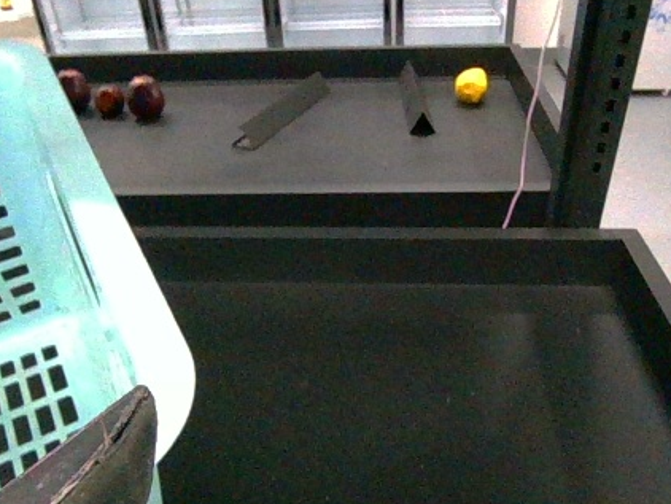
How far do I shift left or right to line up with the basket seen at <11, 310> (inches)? Left: 10in.
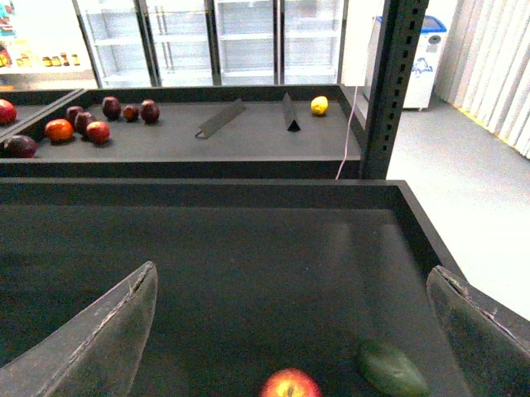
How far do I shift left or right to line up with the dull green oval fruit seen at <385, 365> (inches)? Right: 6in.
